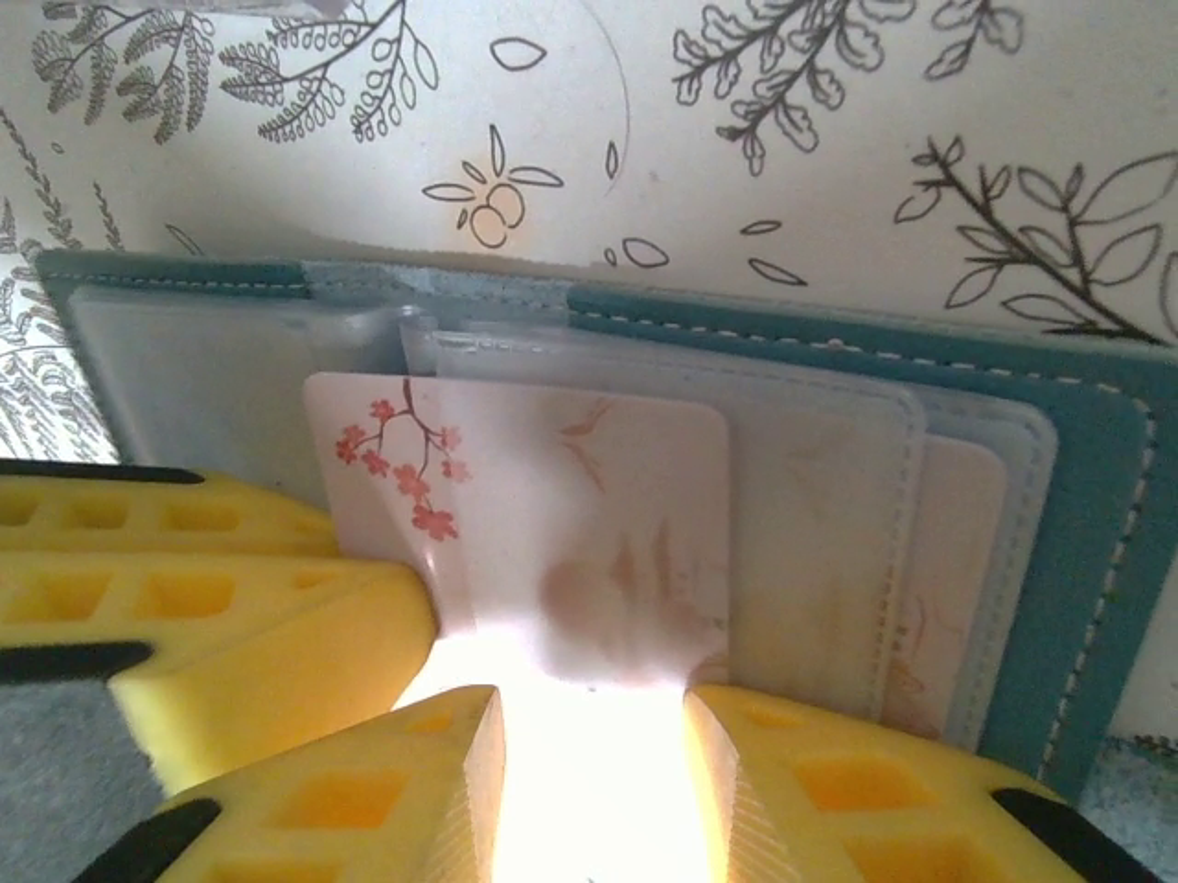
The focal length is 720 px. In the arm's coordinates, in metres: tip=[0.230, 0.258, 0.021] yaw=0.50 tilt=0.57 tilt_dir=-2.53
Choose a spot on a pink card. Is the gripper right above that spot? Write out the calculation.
Pink card: pixel (553, 488)
Where the gripper would land: (618, 695)
Error right in the picture: about -0.009 m
Error up in the picture: about 0.030 m
Picture right, in the arm's axes = (cos(yaw), sin(yaw)) = (cos(0.50), sin(0.50)) = (0.878, 0.479)
Picture up, in the arm's axes = (-sin(yaw), cos(yaw)) = (-0.479, 0.878)
Move = error right * picture right + error up * picture up = -0.009 * (0.878, 0.479) + 0.030 * (-0.479, 0.878) = (-0.022, 0.022) m
Target = tip + move = (0.230, 0.258) + (-0.022, 0.022) = (0.208, 0.280) m
Length of the move = sqrt((-0.022)^2 + 0.022^2) = 0.031 m
Lined up (within 0.02 m)? 0.031 >= 0.02, so no
